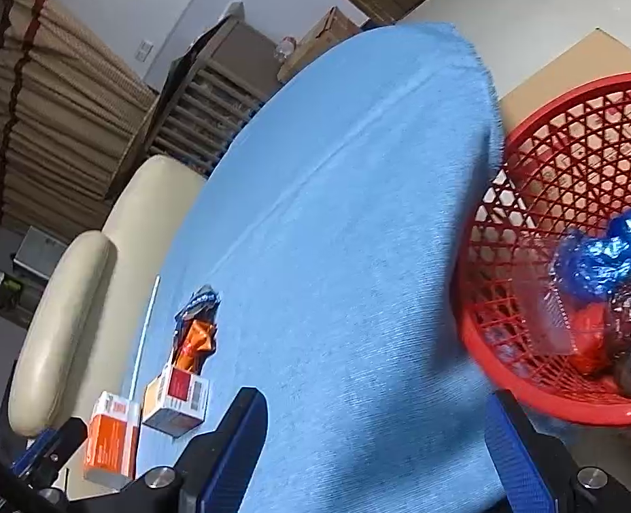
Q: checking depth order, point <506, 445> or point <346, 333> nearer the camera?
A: point <506, 445>
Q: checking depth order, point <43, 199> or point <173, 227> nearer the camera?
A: point <173, 227>
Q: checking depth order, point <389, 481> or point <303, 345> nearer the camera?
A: point <389, 481>
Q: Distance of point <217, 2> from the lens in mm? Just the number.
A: 2325
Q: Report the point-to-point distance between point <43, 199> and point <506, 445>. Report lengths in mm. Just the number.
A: 4726
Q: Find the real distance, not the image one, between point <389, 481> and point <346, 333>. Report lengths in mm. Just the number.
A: 94
